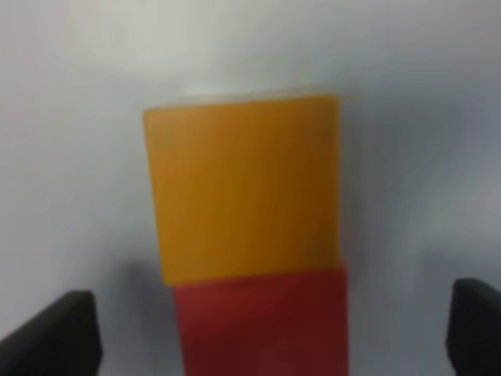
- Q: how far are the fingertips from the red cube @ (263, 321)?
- roughly 0.2 in
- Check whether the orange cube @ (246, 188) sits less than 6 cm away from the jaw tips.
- yes
